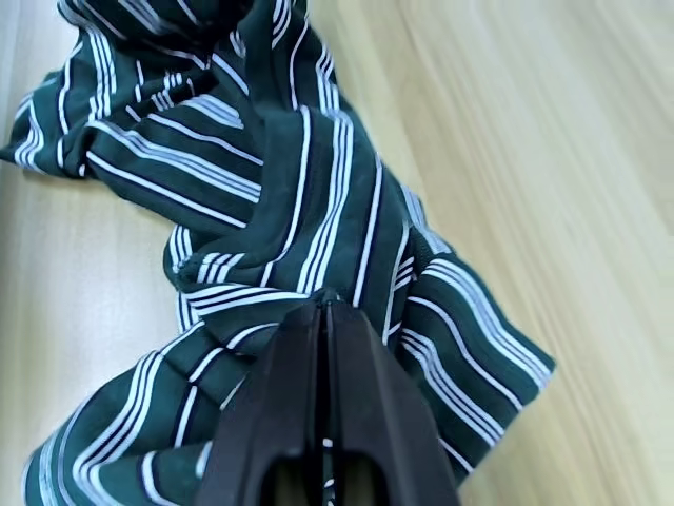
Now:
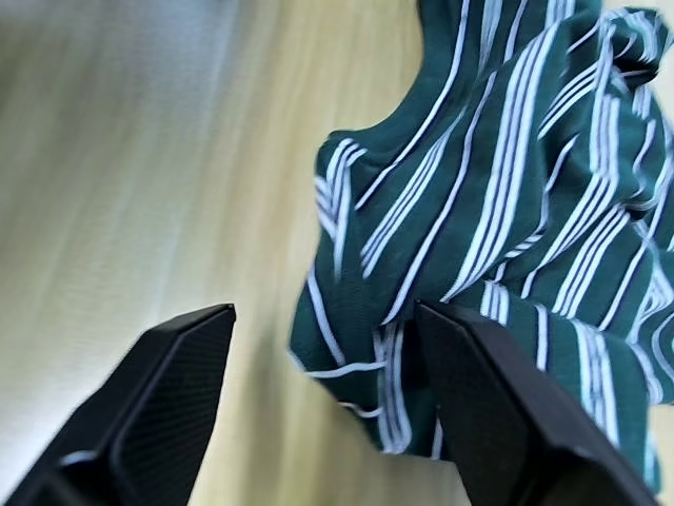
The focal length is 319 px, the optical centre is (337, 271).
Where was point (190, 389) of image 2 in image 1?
on the gripper
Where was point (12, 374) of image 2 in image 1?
out of view
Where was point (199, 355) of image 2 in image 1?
on the gripper
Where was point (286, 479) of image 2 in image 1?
out of view
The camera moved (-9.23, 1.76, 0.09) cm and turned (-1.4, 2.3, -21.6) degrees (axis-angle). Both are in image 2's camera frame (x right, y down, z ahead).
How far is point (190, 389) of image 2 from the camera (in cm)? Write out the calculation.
Match in image 1: it moves with the camera, so can't triangulate
Depth by eye ~ 7.1 cm
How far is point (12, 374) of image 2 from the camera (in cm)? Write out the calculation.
Match in image 1: out of view, so can't triangulate
Depth by eye ~ 10.2 cm
